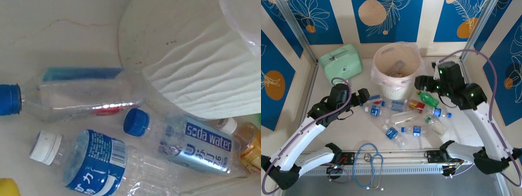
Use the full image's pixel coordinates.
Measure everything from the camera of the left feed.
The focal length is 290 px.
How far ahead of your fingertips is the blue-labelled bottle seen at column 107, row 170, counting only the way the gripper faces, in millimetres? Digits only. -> 145
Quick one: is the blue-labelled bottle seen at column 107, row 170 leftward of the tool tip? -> Yes.
